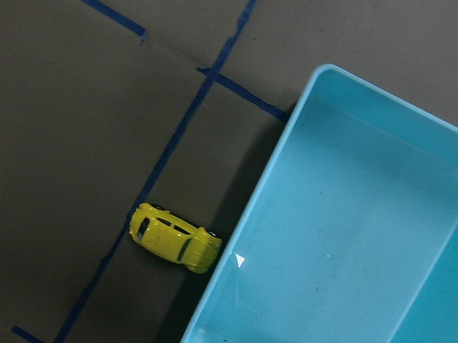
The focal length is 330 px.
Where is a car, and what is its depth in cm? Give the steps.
Pixel: (172, 237)
Opposite edges: (131, 217), (214, 259)
Apparent size = sqrt((214 - 131)**2 + (259 - 217)**2) = 93 px
Physical size ~ 10.5 cm
Depth = focal length * physical size / apparent size = 330 * 10.5 / 93 = 37.3 cm
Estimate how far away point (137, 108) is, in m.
0.381
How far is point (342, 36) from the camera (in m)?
0.364
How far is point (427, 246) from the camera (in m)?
0.383
